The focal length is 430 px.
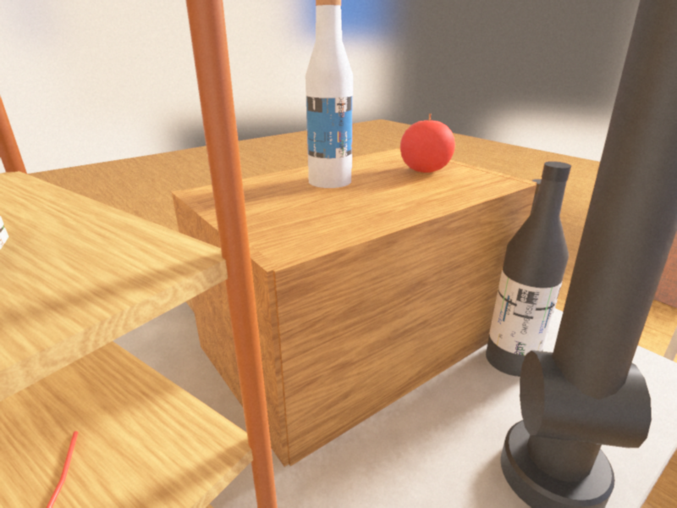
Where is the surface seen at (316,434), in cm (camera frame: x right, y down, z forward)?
(-2.6, 21.0, 49.5)

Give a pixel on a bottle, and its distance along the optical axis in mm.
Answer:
[531, 277], 545 mm

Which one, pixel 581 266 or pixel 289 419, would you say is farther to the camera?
pixel 289 419

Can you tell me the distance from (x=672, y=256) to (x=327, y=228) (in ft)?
7.407

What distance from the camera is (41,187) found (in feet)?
1.167

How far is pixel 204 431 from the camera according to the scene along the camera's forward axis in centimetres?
32.6

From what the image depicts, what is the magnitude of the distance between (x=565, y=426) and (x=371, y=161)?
1.515 ft

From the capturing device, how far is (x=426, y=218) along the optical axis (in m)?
0.477

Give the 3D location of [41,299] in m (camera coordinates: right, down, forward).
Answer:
(-0.143, 0.022, 0.205)

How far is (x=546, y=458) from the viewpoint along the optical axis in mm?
436

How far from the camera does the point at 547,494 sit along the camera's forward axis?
1.390ft

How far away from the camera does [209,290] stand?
54.0cm

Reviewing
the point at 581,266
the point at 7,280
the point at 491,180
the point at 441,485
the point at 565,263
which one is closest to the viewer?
the point at 7,280

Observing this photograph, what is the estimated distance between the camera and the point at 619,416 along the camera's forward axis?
1.242 ft

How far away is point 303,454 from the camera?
0.494 meters

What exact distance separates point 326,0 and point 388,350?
41.6 cm

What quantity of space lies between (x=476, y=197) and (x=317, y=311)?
0.858 ft

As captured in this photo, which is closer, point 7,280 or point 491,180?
point 7,280
